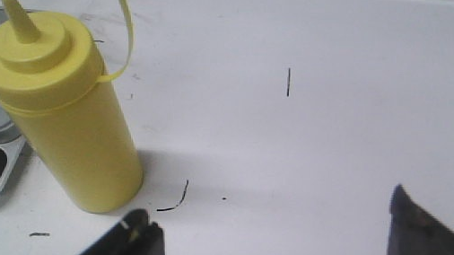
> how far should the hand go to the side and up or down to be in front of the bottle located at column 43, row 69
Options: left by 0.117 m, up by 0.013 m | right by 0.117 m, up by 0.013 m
left by 0.117 m, up by 0.013 m
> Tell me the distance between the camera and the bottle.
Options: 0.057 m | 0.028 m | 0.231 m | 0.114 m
0.231 m
